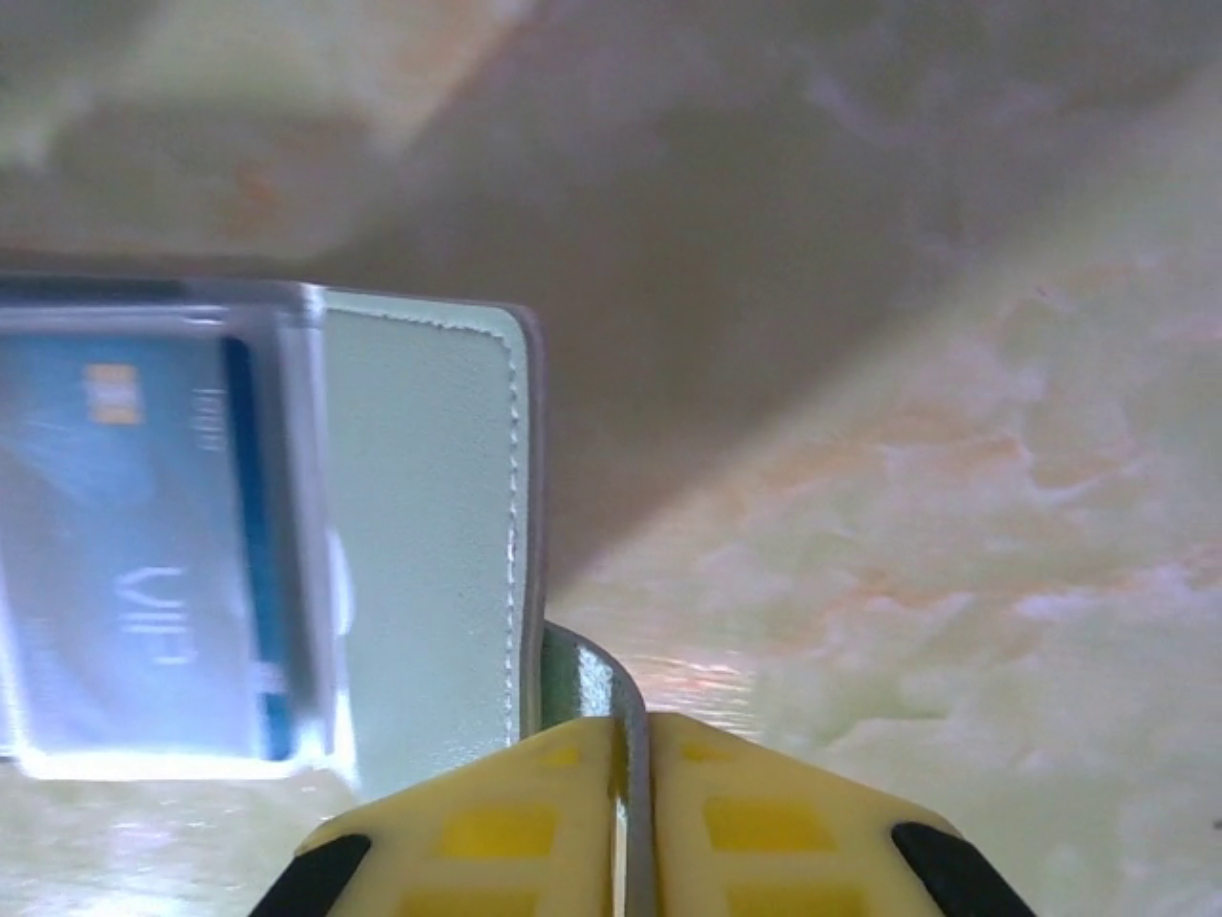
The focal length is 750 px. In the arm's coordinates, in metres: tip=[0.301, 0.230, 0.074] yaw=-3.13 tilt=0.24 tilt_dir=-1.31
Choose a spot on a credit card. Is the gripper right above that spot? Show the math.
Credit card: at (142, 597)
Going straight down, the gripper lands at: (645, 578)
Offset right in the picture: about -0.095 m
Offset up in the picture: about 0.003 m
Picture right, in the arm's axes = (cos(yaw), sin(yaw)) = (cos(-3.13), sin(-3.13)) = (-1.000, -0.012)
Picture up, in the arm's axes = (-sin(yaw), cos(yaw)) = (0.012, -1.000)
Move = offset right * picture right + offset up * picture up = -0.095 * (-1.000, -0.012) + 0.003 * (0.012, -1.000) = (0.095, -0.002) m
Target = tip + move = (0.301, 0.230) + (0.095, -0.002) = (0.396, 0.228) m
Distance to move = sqrt(0.095^2 + (-0.002)^2) = 0.095 m
Lined up (within 0.02 m)? 0.095 >= 0.02, so no
